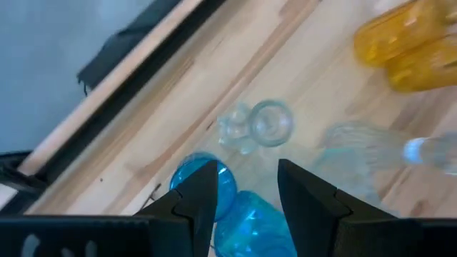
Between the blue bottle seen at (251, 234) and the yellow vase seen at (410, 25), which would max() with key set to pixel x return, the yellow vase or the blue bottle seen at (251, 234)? the yellow vase
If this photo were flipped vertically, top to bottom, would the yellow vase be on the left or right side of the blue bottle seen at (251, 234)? right
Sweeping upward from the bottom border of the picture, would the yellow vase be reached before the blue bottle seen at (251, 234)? no
